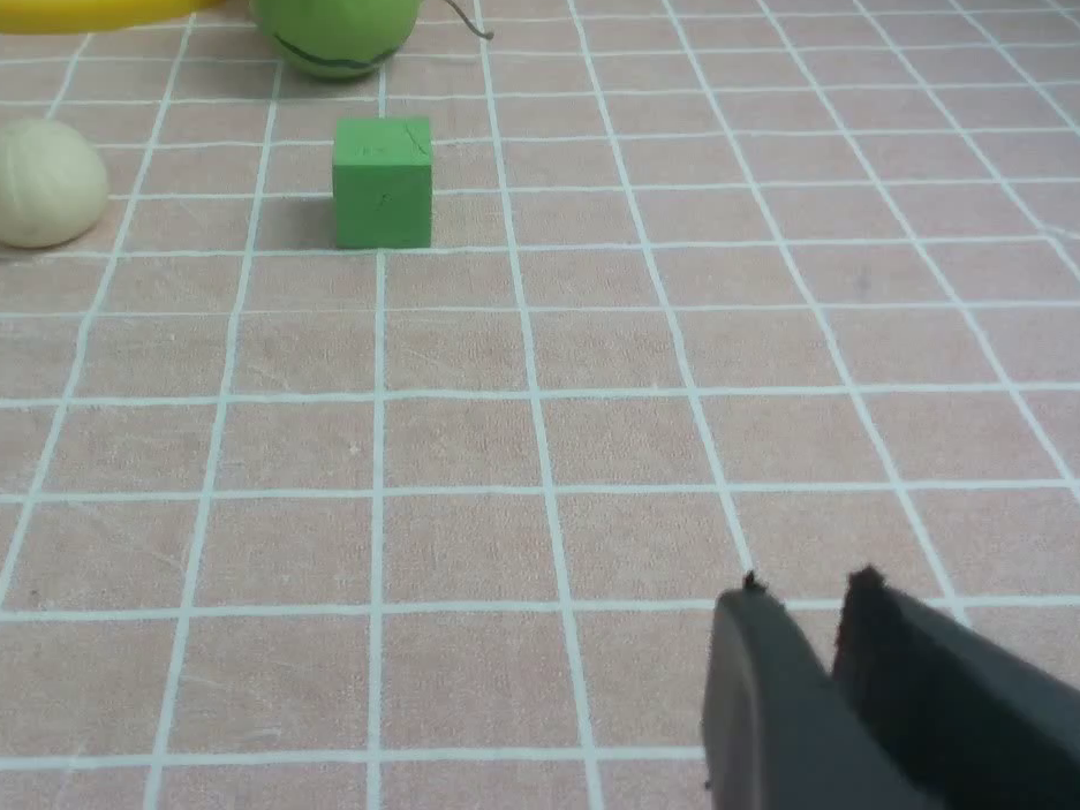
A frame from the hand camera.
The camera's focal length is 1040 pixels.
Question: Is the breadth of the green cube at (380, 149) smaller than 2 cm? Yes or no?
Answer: no

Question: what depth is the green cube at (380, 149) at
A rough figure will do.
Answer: 0.37 m

